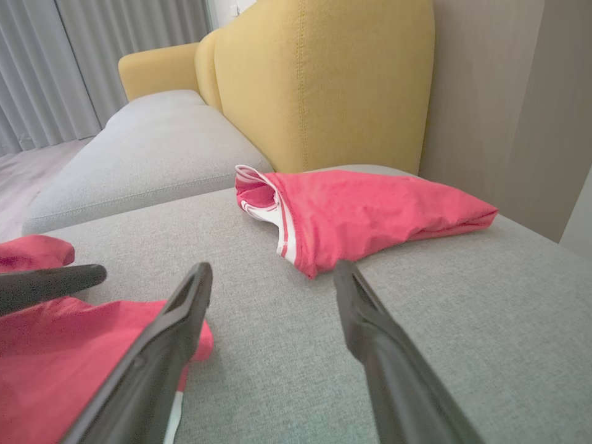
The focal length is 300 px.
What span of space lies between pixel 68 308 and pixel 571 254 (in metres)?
0.429

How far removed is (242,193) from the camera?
13.95 inches

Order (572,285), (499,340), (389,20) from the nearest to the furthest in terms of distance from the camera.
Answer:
(499,340) → (572,285) → (389,20)

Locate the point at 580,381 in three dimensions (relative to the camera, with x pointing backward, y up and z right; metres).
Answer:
(-0.184, -0.097, 0.173)

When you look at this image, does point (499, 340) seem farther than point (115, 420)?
Yes

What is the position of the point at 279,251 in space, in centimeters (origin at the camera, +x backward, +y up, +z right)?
(-24.2, -2.4, -1.4)

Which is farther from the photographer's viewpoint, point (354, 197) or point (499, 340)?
point (354, 197)

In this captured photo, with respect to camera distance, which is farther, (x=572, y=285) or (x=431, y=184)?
(x=431, y=184)

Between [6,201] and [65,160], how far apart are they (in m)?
0.846

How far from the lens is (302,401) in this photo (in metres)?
0.172

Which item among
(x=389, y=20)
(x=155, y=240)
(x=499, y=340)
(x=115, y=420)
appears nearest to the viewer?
(x=115, y=420)

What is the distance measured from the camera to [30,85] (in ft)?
9.488

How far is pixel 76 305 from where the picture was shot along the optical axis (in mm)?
209

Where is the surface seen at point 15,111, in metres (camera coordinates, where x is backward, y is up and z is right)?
(-2.931, 1.168, -2.928)

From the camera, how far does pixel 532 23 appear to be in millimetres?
483

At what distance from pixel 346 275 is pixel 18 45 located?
4.154 m

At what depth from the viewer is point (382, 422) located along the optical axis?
6.3 centimetres

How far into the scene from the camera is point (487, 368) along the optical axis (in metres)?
0.191

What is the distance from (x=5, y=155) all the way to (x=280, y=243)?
4275 mm

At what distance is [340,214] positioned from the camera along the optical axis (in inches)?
11.71

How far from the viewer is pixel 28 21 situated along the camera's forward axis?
106.11 inches

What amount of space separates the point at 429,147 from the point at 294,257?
59.6 cm

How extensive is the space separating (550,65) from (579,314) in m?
0.463
